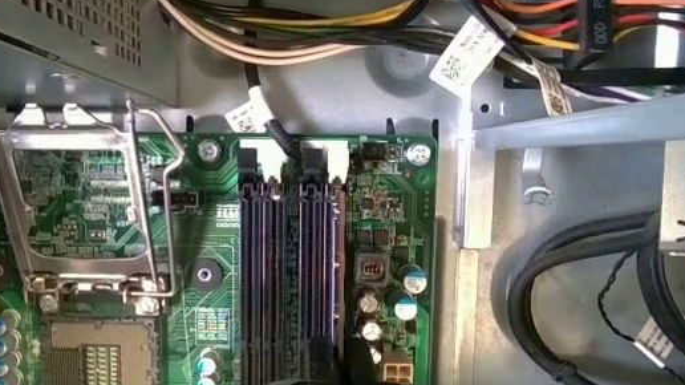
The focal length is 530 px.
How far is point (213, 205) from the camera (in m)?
0.18
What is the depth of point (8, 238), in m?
0.18
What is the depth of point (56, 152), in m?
0.18
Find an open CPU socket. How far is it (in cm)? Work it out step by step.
Pixel: (96, 371)
Edge pixels: (43, 373), (155, 373)
Size in the image = 155 - 43 = 112 px
Physical size ≈ 4.1 cm
Distance from the camera = focal length × physical size / size in the image = 530 × 4.1 / 112 = 19.4 cm
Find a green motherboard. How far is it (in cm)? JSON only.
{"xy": [210, 299], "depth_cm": 18.7}
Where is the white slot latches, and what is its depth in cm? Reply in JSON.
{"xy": [336, 158], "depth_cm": 16.5}
